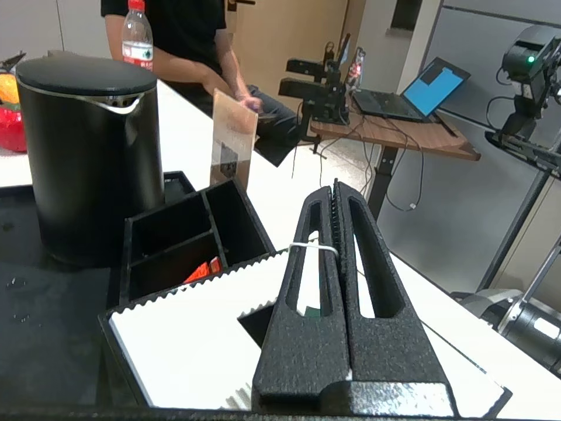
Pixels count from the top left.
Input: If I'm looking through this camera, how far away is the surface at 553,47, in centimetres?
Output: Estimated at 84.4 centimetres.
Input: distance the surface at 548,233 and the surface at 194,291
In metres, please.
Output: I get 1.418 metres.
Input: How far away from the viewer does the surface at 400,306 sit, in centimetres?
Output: Estimated at 8.0 centimetres.
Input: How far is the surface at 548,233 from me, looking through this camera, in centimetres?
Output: I'd estimate 122.9 centimetres.
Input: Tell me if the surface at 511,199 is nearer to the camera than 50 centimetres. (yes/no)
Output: No
